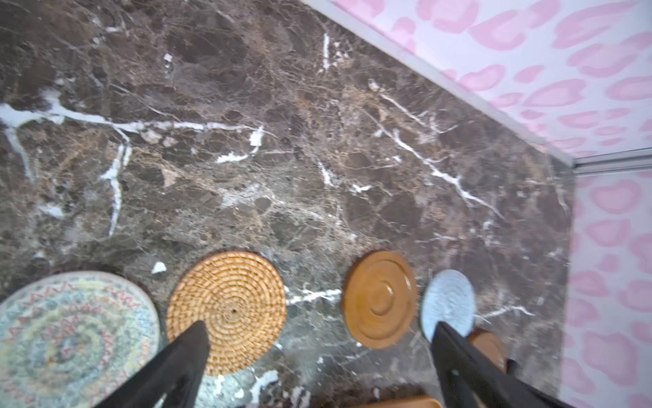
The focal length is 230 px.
Q: At what distance from the camera does the brown wooden coaster at (x=379, y=299) appear? (in cm)
A: 28.0 centimetres.
Q: Along the approach direction, how far is the tan rattan coaster at (x=229, y=292) past the fingertips? (in cm)
A: 9.5 centimetres.
Q: L/R offset to the tan rattan coaster at (x=229, y=292) from the tips? (in cm)
A: Left by 8.3 centimetres.
